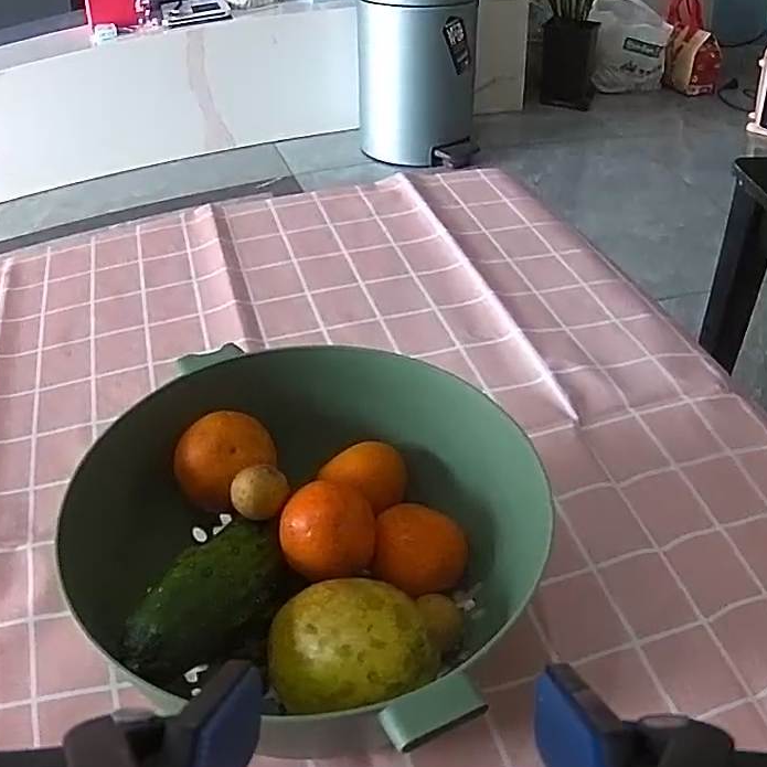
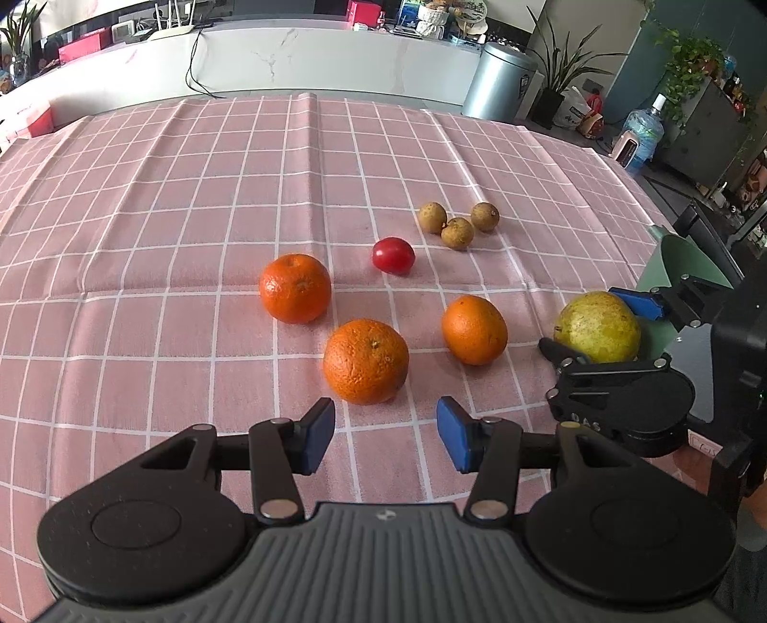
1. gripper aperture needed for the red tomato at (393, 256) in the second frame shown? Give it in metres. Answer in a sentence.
The red tomato at (393, 256) in the second frame shown measures 0.032m across.
